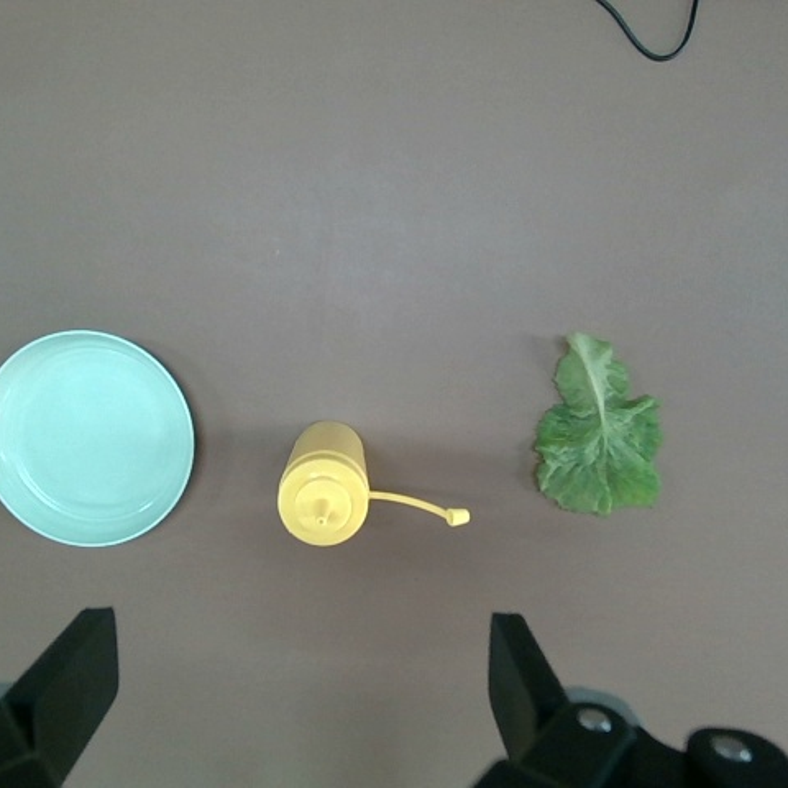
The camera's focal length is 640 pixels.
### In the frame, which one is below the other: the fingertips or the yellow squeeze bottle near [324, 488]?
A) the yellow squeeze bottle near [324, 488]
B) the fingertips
B) the fingertips

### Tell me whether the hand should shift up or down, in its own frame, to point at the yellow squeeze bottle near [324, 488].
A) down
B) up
A) down

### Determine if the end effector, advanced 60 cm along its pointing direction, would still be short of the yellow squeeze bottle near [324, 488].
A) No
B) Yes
A) No

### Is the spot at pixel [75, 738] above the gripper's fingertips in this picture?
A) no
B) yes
A) no

